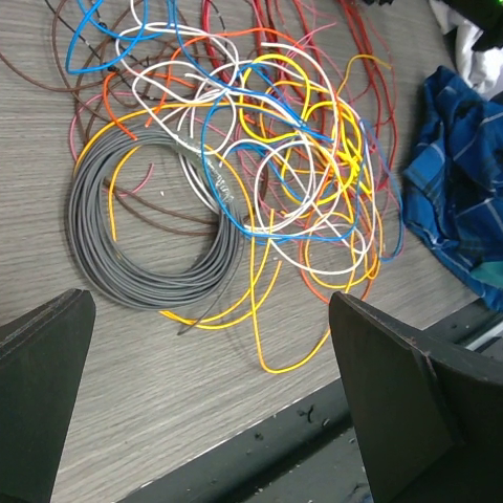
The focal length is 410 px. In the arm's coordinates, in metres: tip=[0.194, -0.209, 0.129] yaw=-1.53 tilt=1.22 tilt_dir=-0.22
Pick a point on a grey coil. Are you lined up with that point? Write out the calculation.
Grey coil: at (151, 224)
Spot straight below the gripper: (100, 326)
Error right in the image ≈ 0.028 m
Error up in the image ≈ 0.067 m
Image right, in the arm's axes = (cos(yaw), sin(yaw)) = (cos(-1.53), sin(-1.53)) = (0.041, -0.999)
Image up, in the arm's axes = (-sin(yaw), cos(yaw)) = (0.999, 0.041)
Move = error right × image right + error up × image up = 0.028 × (0.041, -0.999) + 0.067 × (0.999, 0.041) = (0.068, -0.025) m
Target = tip + move = (0.194, -0.209) + (0.068, -0.025) = (0.262, -0.234) m
Length of the move = √(0.068² + (-0.025)²) = 0.072 m
Lined up (within 0.02 m)? 0.072 ≥ 0.02, so no
